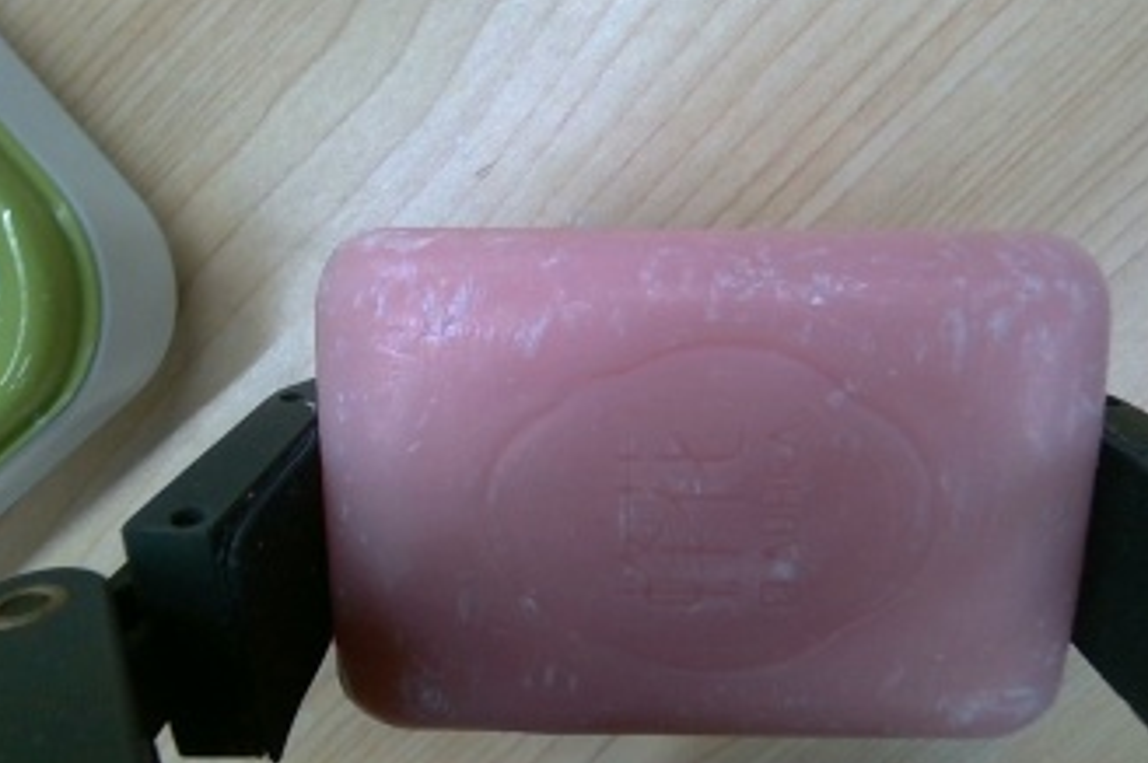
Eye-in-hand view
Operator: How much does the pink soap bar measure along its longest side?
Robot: About 7.0 cm.
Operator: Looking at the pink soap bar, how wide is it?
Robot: roughly 4.7 cm
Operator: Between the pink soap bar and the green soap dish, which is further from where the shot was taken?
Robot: The green soap dish is more distant.
